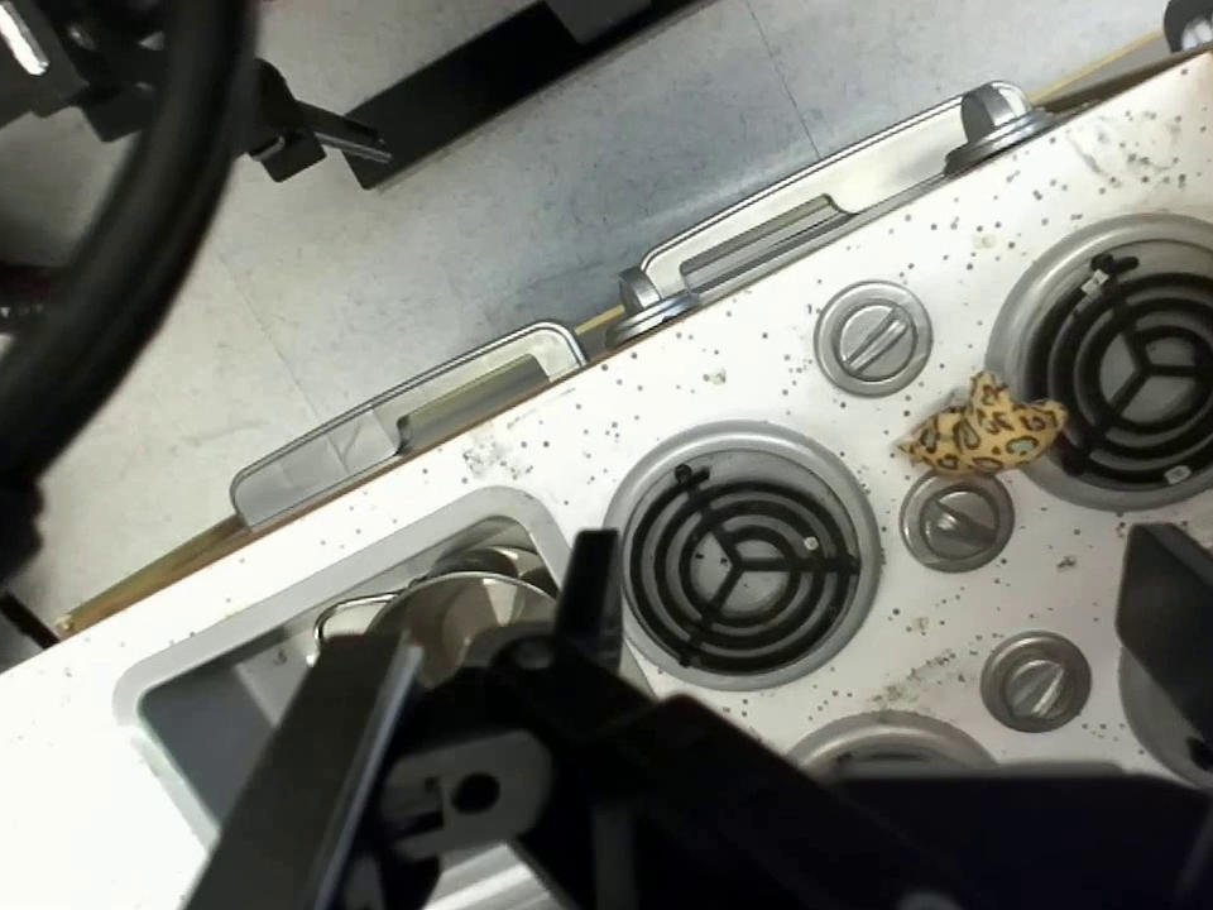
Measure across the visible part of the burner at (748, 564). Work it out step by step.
Physical span ≈ 13.1 cm
Edge pixels: (722, 423), (771, 686)
Apparent span = √((771 - 722)² + (686 - 423)²) = 268 px
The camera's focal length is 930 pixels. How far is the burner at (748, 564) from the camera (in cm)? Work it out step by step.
Depth = focal length × physical span / apparent span = 930 × 13.1 / 268 = 45.5 cm
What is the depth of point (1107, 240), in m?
0.40
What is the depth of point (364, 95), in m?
0.92
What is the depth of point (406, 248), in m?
0.96
